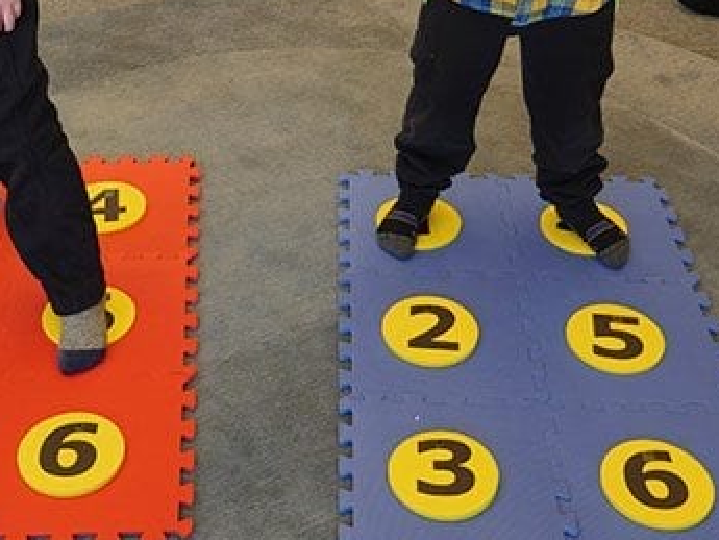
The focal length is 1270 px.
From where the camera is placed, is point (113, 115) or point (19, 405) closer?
point (19, 405)

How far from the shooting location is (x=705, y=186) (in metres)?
2.08

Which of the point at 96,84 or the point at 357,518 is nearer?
the point at 357,518

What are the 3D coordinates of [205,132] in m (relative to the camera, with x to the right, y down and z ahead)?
(-0.26, -0.23, 2.13)

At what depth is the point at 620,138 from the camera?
216cm

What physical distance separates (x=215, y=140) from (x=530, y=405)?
0.75m

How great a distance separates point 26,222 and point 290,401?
0.42m

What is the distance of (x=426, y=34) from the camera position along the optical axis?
1697 mm

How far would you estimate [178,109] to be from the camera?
2177 mm

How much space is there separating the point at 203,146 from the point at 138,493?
74cm

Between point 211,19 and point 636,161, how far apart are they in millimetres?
852

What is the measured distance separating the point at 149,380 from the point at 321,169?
54 cm

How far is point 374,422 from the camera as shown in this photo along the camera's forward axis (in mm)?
1630

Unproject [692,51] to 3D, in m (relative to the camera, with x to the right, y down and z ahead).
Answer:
(0.62, -0.41, 2.40)

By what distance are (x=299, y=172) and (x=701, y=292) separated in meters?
0.65

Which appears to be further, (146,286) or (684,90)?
(684,90)

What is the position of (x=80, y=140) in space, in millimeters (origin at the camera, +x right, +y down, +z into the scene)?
(-469, -217, 2098)

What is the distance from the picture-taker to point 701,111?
2.24m

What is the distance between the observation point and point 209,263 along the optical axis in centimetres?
187

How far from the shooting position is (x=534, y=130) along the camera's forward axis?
1.82m

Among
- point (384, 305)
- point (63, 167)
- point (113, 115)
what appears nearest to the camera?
point (63, 167)

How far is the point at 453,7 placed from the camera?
1643 mm

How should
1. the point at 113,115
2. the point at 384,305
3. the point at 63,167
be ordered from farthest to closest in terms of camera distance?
the point at 113,115
the point at 384,305
the point at 63,167
